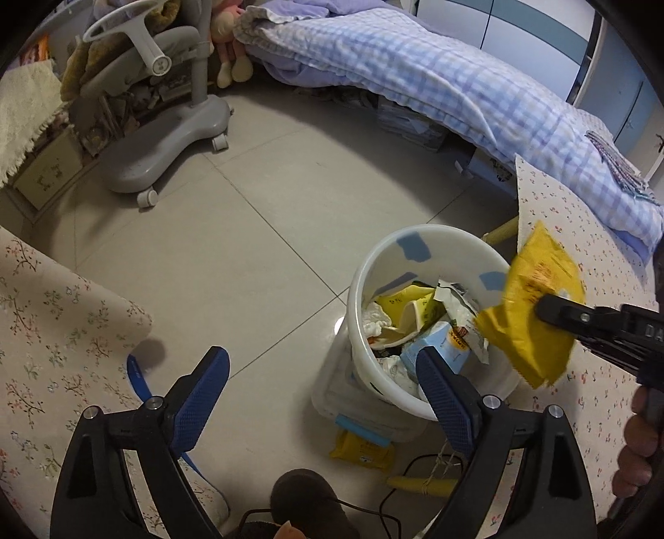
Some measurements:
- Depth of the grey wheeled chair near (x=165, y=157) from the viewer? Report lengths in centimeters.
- 59.5 cm
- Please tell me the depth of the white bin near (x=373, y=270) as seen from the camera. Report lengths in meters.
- 0.234 m
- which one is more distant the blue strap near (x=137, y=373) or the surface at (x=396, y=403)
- the blue strap near (x=137, y=373)
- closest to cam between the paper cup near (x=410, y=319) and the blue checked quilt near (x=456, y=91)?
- the paper cup
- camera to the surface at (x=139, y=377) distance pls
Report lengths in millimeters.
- 393 mm
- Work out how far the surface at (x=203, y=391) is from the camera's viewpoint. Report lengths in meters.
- 0.075 m
